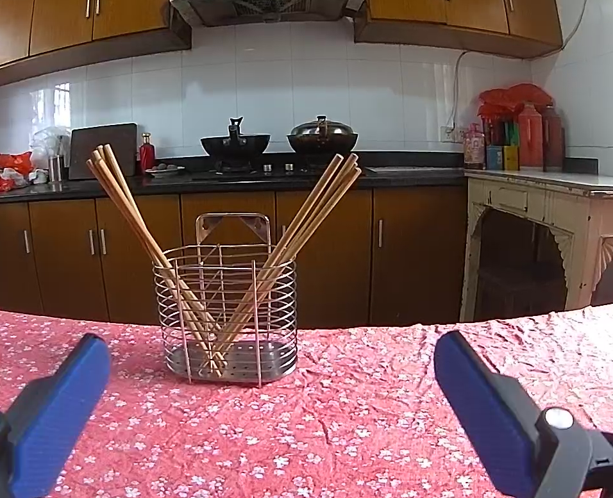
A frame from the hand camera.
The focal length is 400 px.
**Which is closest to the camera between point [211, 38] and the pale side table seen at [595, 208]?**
The pale side table seen at [595, 208]

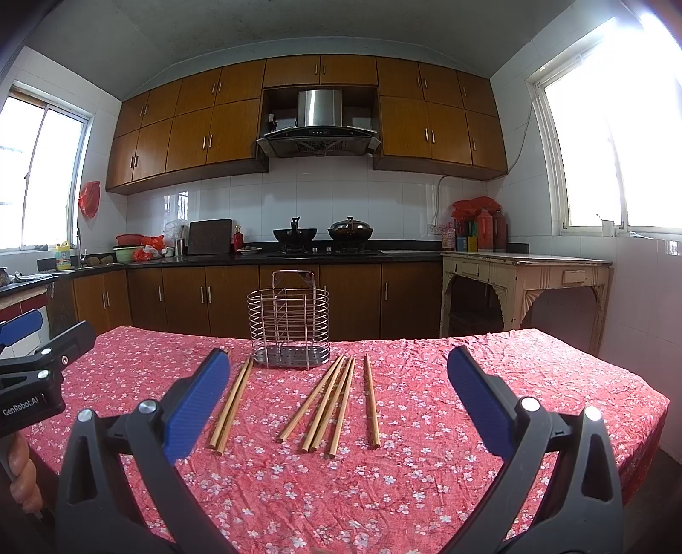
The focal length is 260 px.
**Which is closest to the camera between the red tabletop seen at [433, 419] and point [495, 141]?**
The red tabletop seen at [433, 419]

